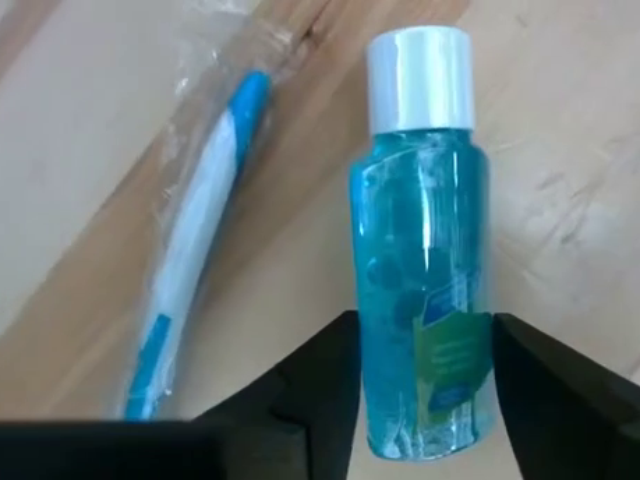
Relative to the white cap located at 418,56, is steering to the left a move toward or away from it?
away from
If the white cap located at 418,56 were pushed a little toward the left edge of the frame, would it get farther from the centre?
no
